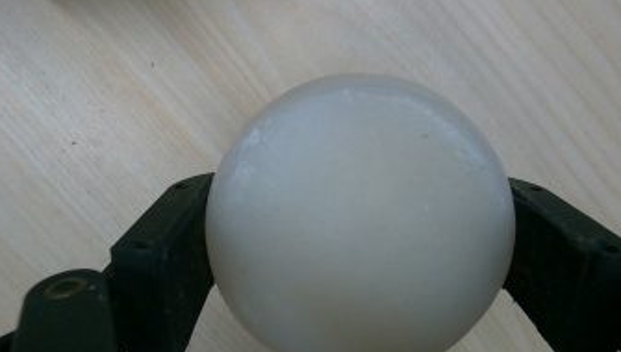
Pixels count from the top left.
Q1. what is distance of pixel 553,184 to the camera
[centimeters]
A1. Around 17.1 centimeters.

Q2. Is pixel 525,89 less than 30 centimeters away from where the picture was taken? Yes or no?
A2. yes

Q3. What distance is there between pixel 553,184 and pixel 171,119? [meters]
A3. Around 0.162 meters.

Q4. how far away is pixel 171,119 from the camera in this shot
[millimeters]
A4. The depth is 159 millimeters.

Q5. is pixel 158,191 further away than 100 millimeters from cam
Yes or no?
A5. yes

